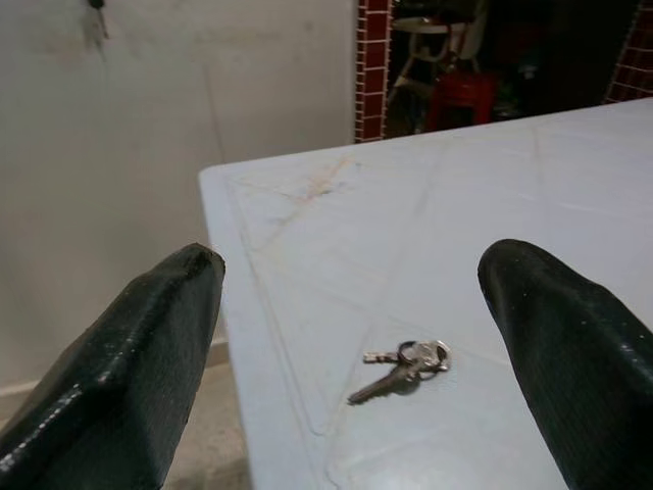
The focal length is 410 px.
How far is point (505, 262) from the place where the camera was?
95 mm

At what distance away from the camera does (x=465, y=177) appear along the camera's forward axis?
46.1 cm

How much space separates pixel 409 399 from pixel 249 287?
14.4 centimetres

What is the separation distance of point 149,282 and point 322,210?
33.3 cm

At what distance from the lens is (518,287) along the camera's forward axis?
8.7 cm

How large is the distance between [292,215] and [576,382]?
1.124ft

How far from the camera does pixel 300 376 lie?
9.56 inches

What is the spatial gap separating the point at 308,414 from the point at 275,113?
747mm

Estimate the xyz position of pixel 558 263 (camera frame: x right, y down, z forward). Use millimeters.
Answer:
(48, 5, 85)

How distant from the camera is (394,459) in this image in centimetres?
20.0

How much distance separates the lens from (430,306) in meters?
0.287

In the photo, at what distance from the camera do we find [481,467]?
0.195 metres

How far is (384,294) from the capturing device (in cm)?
30.1

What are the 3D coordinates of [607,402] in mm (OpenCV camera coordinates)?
(42, 25, 62)

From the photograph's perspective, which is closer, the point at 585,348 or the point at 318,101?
the point at 585,348

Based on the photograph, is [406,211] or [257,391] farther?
[406,211]

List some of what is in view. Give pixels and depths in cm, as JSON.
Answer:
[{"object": "keys", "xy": [404, 366], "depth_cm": 24.4}]

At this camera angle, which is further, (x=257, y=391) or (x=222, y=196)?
(x=222, y=196)
